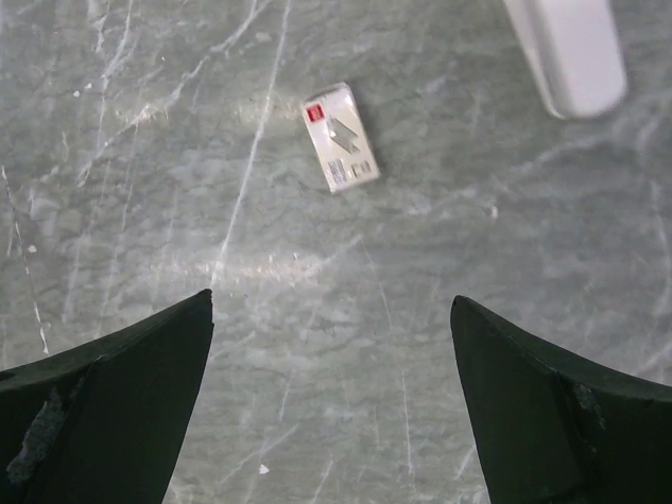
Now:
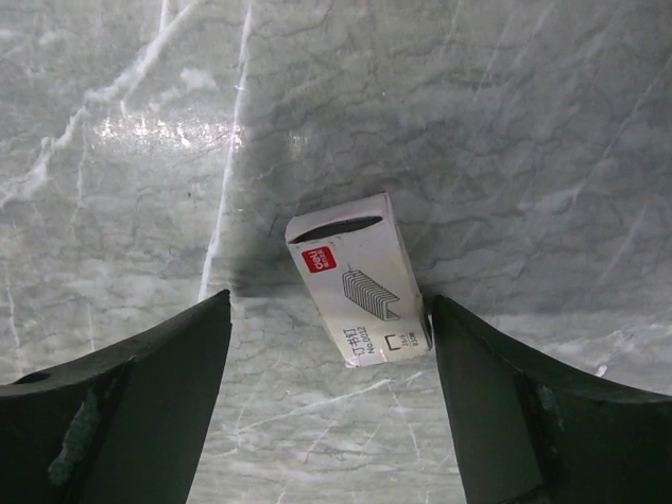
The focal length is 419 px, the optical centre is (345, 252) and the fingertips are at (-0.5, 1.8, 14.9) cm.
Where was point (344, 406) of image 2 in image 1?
[333, 267]
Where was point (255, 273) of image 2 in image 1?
[280, 150]
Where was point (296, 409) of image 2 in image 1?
[300, 274]
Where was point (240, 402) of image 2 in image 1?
[262, 272]
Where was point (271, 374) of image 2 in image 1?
[285, 238]
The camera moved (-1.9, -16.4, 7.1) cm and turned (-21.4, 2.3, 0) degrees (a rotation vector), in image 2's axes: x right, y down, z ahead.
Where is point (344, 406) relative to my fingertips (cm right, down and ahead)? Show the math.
Same point in image 1: (333, 267)
Lens distortion: small
Corrected for the turn = (333, 267) rotated by (21.4, -2.3, 0) degrees = (315, 105)
Shift in y = 105 - 406 = -301 px
Pixels from centre = 105 - 252 = -147 px
Depth = (focal length * move down - pixels from centre * move ahead) / shift = (419 * (-16.4) - (-147) * 7.1) / (-301) = (-6871.6 - (-1043.7)) / (-301) = -5827.9 / (-301) = 19.4 cm
Right of the camera = (x - centre x) * depth / focal length = (344 - 345) * 19.4 / 419 = 0.0 cm
Down from the camera = (y - centre y) * depth / focal length = (406 - 252) * 19.4 / 419 = 7.1 cm
Offset = (right, down, depth) - fingertips = (0.0, 7.1, 19.4) - (-0.5, 1.8, 14.9) = (0.5, 5.3, 4.5) cm
Between the fingers? no
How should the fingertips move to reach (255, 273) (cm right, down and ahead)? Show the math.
Same point in image 1: (280, 150)
Lens distortion: small
Corrected for the turn = (280, 150) rotated by (21.4, -2.3, 0) degrees = (248, -44)
Shift in y = -44 - 273 = -317 px
Pixels from centre = -44 - 252 = -296 px
Depth = (focal length * move down - pixels from centre * move ahead) / shift = (419 * (-16.4) - (-296) * 7.1) / (-317) = (-6871.6 - (-2101.6)) / (-317) = -4770 / (-317) = 15.0 cm
Right of the camera = (x - centre x) * depth / focal length = (255 - 345) * 15.0 / 419 = -3.2 cm
Down from the camera = (y - centre y) * depth / focal length = (273 - 252) * 15.0 / 419 = 0.8 cm
Offset = (right, down, depth) - fingertips = (-3.2, 0.8, 15.0) - (-0.5, 1.8, 14.9) = (-2.7, -1.0, 0.1) cm
Between the fingers? maybe
